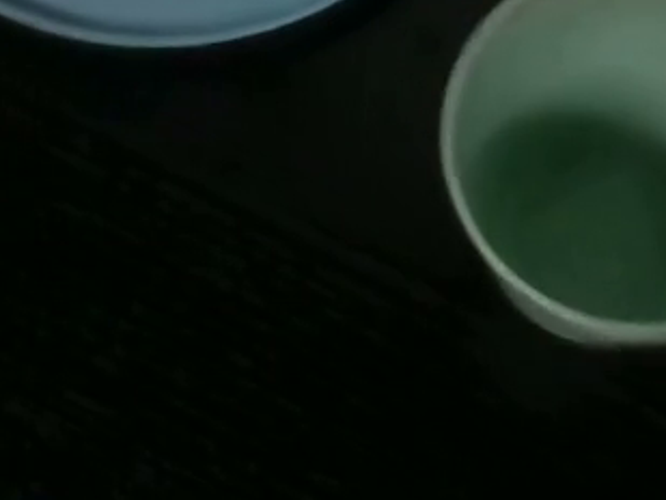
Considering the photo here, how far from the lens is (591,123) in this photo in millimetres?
349

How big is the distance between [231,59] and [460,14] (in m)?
0.066

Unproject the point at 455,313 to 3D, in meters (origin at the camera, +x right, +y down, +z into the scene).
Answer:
(0.033, 0.017, 0.346)

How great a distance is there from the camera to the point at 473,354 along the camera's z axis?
1.126 feet

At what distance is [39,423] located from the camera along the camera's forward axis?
345mm

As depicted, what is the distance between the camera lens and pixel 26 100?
1.209ft

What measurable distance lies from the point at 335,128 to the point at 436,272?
5.0 centimetres

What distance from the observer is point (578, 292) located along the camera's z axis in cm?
34.5

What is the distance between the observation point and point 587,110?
34.5 centimetres

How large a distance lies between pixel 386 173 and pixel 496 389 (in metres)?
0.067

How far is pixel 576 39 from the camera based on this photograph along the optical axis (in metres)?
0.304

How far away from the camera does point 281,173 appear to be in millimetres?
359

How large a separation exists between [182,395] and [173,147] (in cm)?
6.9

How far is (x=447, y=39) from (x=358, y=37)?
0.025 m

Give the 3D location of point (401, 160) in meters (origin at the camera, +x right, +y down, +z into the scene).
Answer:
(0.019, -0.025, 0.358)

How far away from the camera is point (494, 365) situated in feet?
1.123

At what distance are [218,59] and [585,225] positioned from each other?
0.112 metres

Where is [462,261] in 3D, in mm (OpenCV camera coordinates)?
(35, 3, 350)
